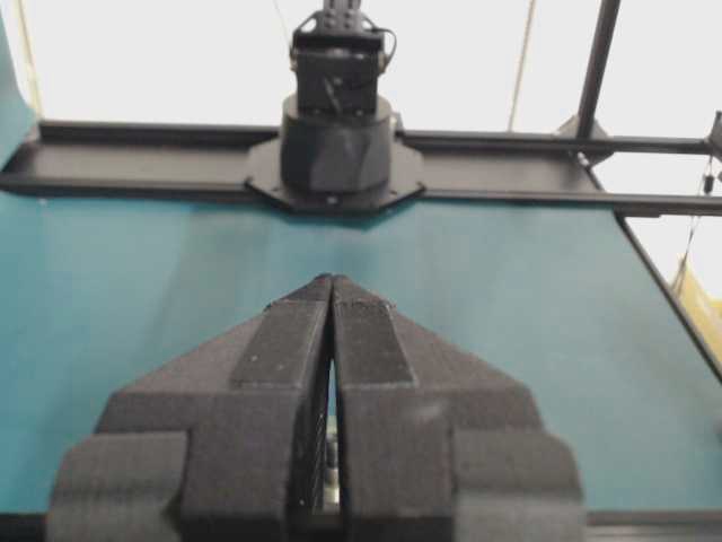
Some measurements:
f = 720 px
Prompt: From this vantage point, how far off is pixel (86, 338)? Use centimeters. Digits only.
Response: 58.8

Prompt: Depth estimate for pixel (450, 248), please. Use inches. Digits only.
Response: 28.4

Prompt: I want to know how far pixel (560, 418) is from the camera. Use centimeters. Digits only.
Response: 51.9

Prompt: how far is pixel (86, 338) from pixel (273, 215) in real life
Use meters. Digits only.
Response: 0.252

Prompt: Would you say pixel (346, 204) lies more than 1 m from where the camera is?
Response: no

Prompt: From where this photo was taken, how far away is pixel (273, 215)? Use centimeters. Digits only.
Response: 76.8

